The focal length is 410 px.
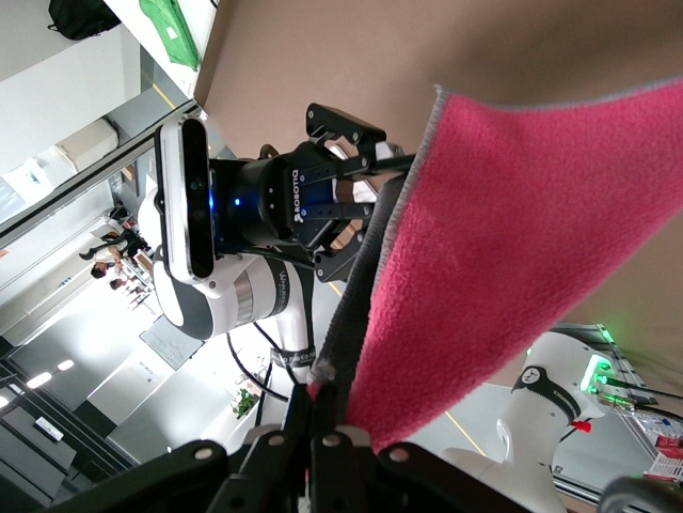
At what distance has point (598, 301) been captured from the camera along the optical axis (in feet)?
2.388

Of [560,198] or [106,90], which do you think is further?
[106,90]

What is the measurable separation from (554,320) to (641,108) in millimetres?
121

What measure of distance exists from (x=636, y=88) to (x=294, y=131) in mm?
703

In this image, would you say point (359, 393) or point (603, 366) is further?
point (603, 366)

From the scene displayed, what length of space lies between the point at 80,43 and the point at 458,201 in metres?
2.750

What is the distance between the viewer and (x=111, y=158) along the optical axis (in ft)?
3.608

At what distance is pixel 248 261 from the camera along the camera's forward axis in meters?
0.413

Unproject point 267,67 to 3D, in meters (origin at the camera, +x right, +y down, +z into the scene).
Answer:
(-0.166, -0.410, 0.885)

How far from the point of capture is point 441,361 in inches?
6.73

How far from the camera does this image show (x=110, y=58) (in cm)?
254.0

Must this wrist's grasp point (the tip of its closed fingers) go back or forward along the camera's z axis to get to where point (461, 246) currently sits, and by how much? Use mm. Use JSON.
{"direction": "forward", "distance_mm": 27}

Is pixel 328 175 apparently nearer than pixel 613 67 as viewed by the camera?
Yes

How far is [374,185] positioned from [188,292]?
0.219 m

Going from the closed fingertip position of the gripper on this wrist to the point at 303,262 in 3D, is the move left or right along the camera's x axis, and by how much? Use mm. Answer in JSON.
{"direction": "left", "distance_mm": 27}

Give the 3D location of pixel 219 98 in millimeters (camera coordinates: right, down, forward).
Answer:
(-338, -431, 1113)

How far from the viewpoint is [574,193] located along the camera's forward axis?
0.638ft

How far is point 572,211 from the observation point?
19.1cm

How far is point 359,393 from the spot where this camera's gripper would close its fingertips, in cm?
1.8

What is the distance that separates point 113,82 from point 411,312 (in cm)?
332.5

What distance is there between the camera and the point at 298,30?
0.752 metres

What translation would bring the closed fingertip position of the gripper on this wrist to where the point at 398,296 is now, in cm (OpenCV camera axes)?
(3.4, -4.3, 1.5)

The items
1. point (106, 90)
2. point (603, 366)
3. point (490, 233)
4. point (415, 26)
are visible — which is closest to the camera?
point (490, 233)

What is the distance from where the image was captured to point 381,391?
0.542 feet

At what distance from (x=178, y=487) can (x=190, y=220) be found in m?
0.218

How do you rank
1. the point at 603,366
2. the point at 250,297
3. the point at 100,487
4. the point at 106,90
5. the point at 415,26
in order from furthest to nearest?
the point at 106,90
the point at 603,366
the point at 415,26
the point at 250,297
the point at 100,487

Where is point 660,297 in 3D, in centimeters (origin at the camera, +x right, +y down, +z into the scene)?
(49.3, 6.2, 63.8)
